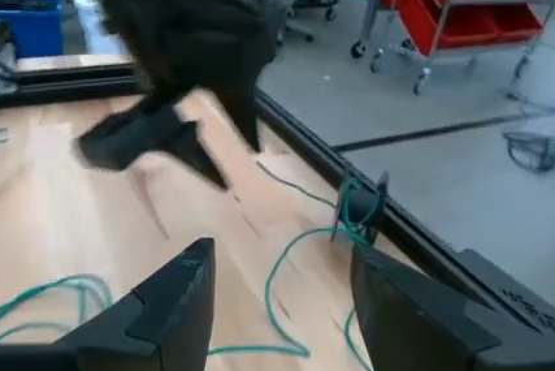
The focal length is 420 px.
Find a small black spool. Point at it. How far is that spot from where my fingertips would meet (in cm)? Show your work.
Where the fingertips would meet: pixel (287, 258), depth ≈ 10.9 cm
Small black spool: pixel (367, 202), depth ≈ 36.6 cm
Forward = object depth − fingertip depth = 36.6 − 10.9 = 25.7 cm
Right of the fingertips ≈ 9.5 cm
Down from the fingertips ≈ -0.5 cm
Straight-line distance = √(forward² + right² + down²) = √(25.7² + 9.5² + (-0.5)²) = 27.4 cm
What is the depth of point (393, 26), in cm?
321.7
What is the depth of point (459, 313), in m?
0.069
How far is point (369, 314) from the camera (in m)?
0.091
